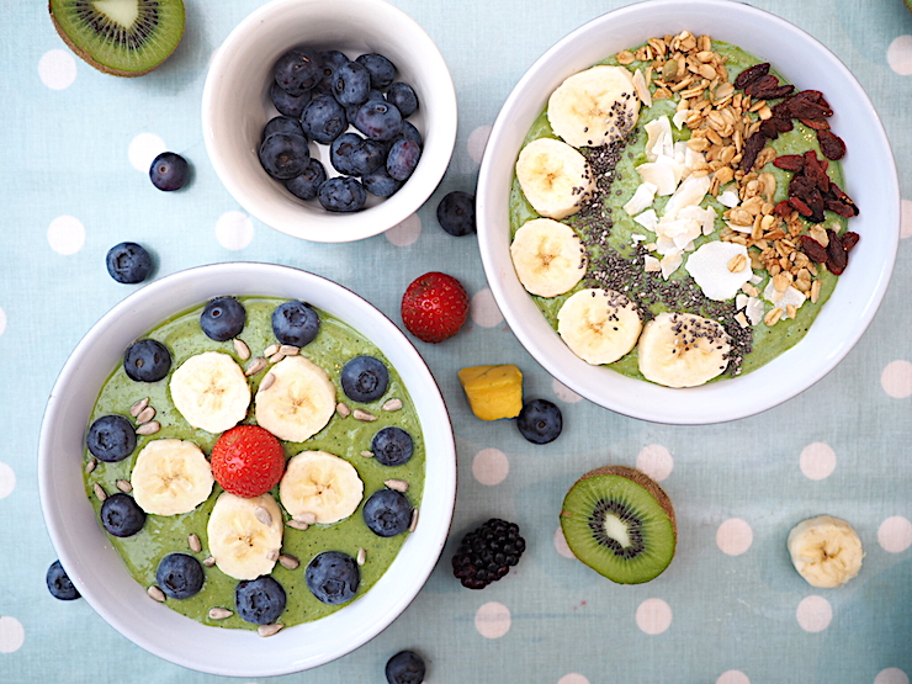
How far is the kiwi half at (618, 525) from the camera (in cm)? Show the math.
Edges: (619, 465), (620, 584)
Real span ≈ 4.9 cm
Span in the image = sqrt((620 - 619)^2 + (584 - 465)^2) = 119 px
Focal length ≈ 780 px
Depth = focal length * real span / span in the image = 780 * 4.9 / 119 = 32.1 cm
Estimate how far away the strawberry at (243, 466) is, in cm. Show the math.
Edges: (210, 461), (285, 461)
Real span ≈ 2.8 cm
Span in the image = 285 - 210 = 75 px
Depth = focal length * real span / span in the image = 780 * 2.8 / 75 = 29.1 cm
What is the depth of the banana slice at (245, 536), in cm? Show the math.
Edges: (240, 497), (240, 580)
Real span ≈ 3.2 cm
Span in the image = 580 - 497 = 83 px
Depth = focal length * real span / span in the image = 780 * 3.2 / 83 = 30.1 cm
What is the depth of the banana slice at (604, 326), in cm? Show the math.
Edges: (558, 326), (642, 326)
Real span ≈ 3.2 cm
Span in the image = 642 - 558 = 84 px
Depth = focal length * real span / span in the image = 780 * 3.2 / 84 = 29.7 cm
